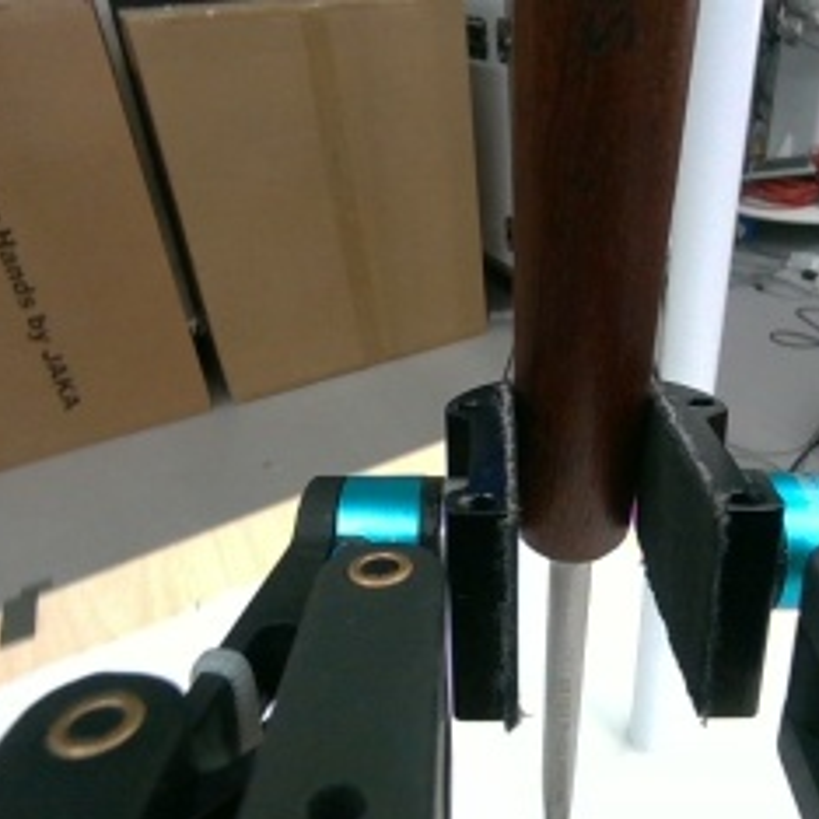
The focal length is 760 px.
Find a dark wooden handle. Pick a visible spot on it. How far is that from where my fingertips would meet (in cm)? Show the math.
Where the fingertips would meet: at (560, 463), depth ≈ 11.2 cm
Dark wooden handle: at (600, 71), depth ≈ 7.4 cm
Ahead = object depth - fingertip depth = 7.4 - 11.2 = -3.8 cm
Right of the fingertips ≈ 0.1 cm
Down from the fingertips ≈ -4.0 cm
Distance = sqrt(ahead^2 + right^2 + down^2) = sqrt((-3.8)^2 + 0.1^2 + (-4.0)^2) = 5.5 cm
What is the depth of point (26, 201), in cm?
153.4
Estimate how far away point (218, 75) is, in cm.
159.9
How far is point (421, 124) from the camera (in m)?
1.865
